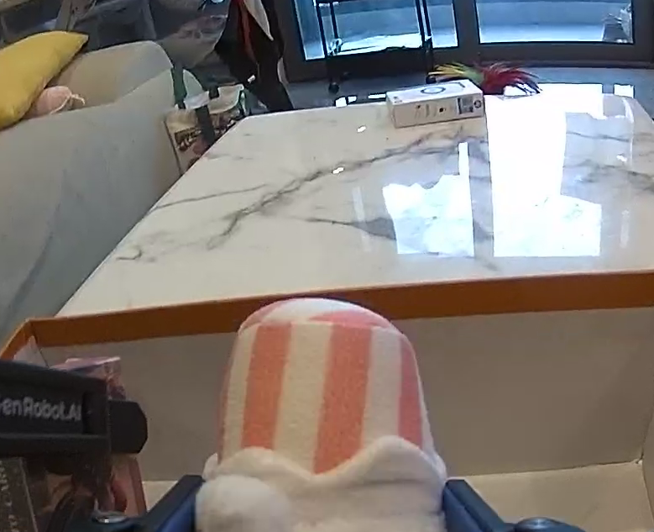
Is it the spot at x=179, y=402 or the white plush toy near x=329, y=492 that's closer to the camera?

the white plush toy near x=329, y=492

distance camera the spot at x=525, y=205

about 54.5 cm

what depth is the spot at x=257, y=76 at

about 191.9 cm

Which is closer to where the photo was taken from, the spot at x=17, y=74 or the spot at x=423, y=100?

the spot at x=423, y=100

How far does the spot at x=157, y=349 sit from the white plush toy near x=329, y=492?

about 17.5 cm

